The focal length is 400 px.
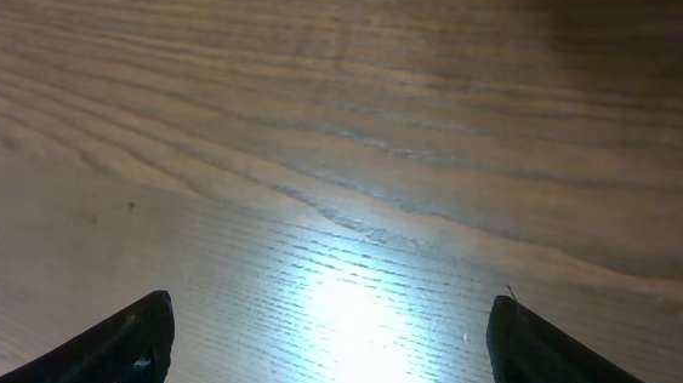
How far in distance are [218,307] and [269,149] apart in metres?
0.108

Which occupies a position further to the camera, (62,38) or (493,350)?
(62,38)

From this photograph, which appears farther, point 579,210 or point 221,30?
point 221,30

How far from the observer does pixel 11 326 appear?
320mm

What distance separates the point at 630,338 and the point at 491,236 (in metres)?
0.073

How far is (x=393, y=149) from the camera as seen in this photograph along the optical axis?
198 millimetres

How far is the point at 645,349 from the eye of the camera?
0.178m

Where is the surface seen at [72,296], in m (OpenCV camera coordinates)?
(-0.203, 0.079, 0.291)

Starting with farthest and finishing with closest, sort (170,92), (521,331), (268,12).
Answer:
(170,92) → (268,12) → (521,331)

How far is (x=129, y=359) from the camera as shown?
2.96 inches

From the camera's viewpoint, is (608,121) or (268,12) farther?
(268,12)

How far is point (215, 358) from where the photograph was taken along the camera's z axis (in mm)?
256

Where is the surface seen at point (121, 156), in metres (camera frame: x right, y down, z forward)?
(-0.145, -0.023, 0.254)

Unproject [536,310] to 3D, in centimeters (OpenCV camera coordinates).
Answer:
(9.3, 5.7, 19.0)

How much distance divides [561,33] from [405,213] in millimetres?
106

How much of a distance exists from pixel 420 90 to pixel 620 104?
83mm

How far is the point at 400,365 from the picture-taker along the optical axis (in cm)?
21.6

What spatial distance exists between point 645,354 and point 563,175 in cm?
8.8

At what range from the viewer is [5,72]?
27.6 centimetres

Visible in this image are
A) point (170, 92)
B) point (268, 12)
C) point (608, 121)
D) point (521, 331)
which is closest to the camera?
point (521, 331)

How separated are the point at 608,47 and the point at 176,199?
0.784ft

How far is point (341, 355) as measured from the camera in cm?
22.7

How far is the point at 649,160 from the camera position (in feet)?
0.544
